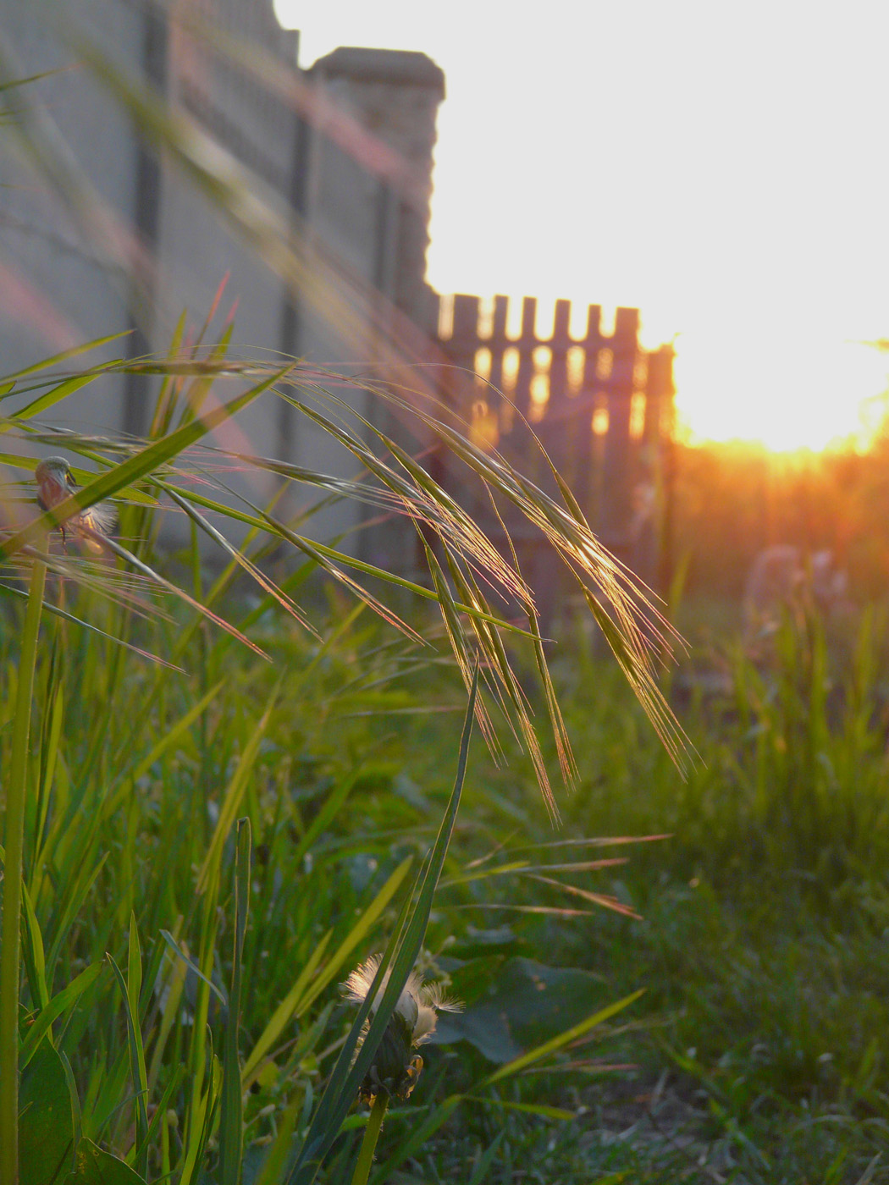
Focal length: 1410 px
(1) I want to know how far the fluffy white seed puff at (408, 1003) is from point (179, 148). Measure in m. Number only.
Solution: 0.199
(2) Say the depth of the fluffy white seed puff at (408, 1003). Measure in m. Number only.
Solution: 0.325
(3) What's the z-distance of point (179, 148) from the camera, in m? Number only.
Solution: 0.212
